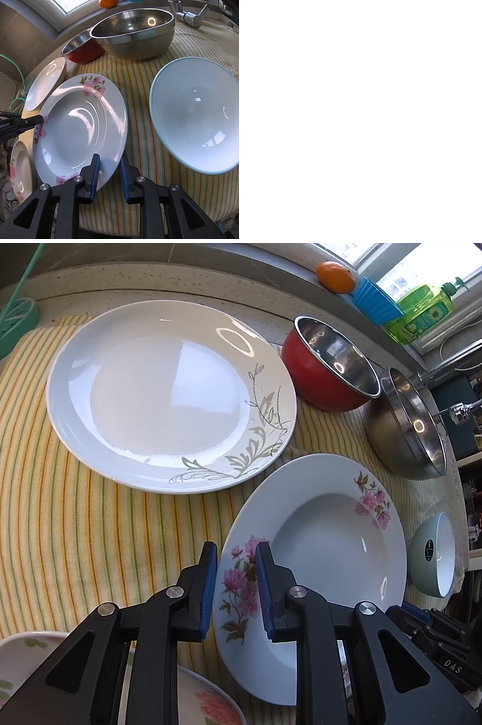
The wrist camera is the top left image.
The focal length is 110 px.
How far away from the viewer does pixel <173, 114> sit in cm?
Answer:
10.2
Which of these two is further from the camera: the small flowered plate at <20, 165>, the steel bowl at <134, 36>?
Answer:
small flowered plate
Camera-to-light blue bowl at <200, 125> range in cm?
Answer:
10.3
